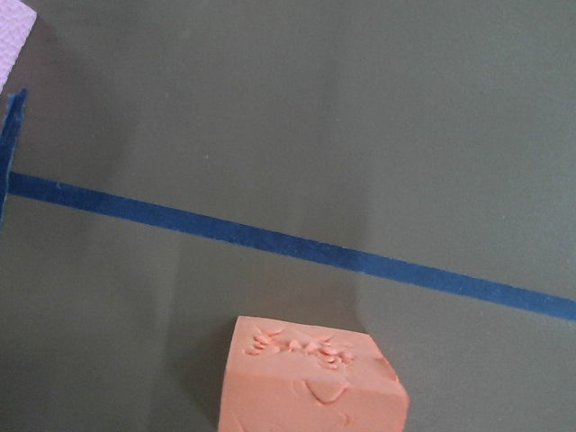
The depth of the point at 413,379 is 194 mm.
The point at 13,245 and the point at 413,379 are 191 mm apart.
The z-distance from the camera to the point at 61,399 is 189 mm.
The point at 412,106 lies at roughly 186 mm from the camera.
The distance from the camera to the point at 12,106 is 180 mm.
The point at 448,278 lies at roughly 192 mm from the camera.
The distance from the camera to the point at 326,241 is 189 mm.
